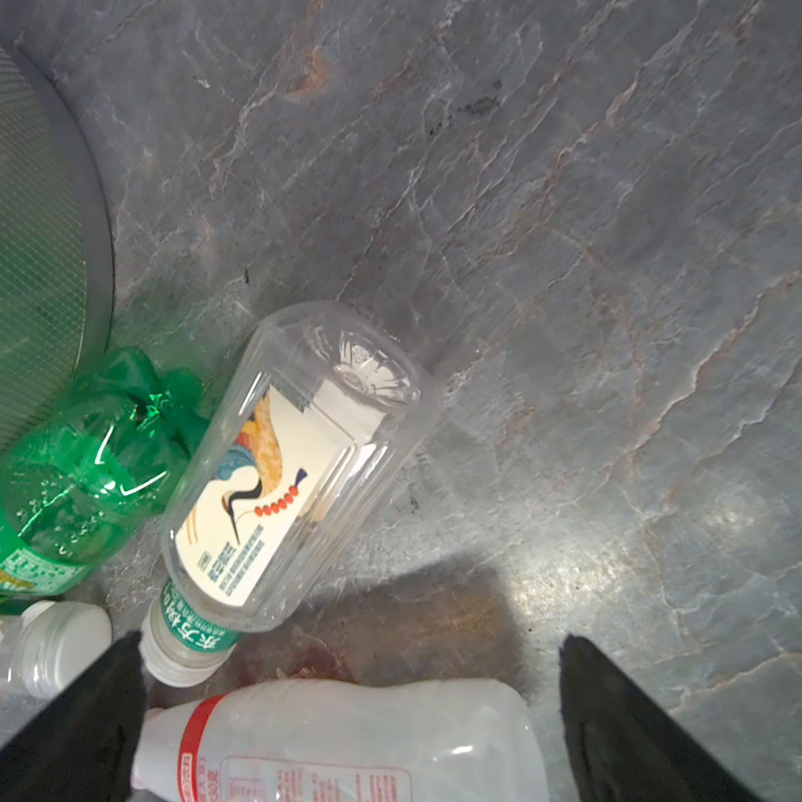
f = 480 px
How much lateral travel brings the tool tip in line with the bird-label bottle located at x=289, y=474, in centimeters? 2.2 cm to the left.
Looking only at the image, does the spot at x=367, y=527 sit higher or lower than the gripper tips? Higher.
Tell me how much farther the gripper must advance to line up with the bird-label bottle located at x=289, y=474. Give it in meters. Approximately 0.055 m.
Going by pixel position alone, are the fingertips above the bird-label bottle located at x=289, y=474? No.
